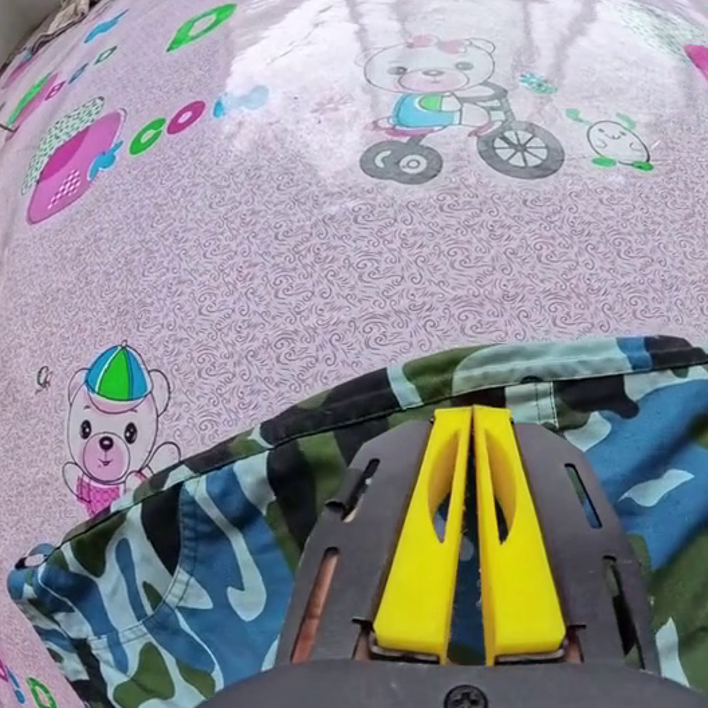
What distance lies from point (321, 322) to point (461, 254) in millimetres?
77

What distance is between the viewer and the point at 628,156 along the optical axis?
17.7cm

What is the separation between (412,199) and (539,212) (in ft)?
0.224

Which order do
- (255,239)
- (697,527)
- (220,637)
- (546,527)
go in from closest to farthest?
(546,527), (697,527), (220,637), (255,239)

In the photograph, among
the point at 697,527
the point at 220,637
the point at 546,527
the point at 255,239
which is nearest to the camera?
the point at 546,527

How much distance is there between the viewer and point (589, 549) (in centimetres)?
6.0

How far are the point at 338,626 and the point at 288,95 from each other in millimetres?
303

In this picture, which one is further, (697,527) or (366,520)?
(697,527)

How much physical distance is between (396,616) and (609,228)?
20.6cm

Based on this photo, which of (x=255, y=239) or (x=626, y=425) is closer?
(x=626, y=425)

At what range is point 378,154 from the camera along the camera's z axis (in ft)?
0.688

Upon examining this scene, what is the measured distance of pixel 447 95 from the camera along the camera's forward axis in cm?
21.4

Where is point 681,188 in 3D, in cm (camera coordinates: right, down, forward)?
(19.1, -11.6, 16.4)

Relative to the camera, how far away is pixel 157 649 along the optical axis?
0.160 meters

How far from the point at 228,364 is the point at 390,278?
92 millimetres

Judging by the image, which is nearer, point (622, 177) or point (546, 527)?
point (546, 527)

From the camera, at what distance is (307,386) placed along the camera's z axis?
0.181m

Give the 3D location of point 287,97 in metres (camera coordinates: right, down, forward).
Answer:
(-0.057, -0.183, 0.244)

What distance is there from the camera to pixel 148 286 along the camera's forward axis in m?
0.225

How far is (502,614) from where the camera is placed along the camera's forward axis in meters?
0.053

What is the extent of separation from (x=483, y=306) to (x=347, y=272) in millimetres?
69

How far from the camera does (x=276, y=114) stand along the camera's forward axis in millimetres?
240

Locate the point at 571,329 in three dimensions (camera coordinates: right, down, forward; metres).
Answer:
(0.101, -0.015, 0.157)
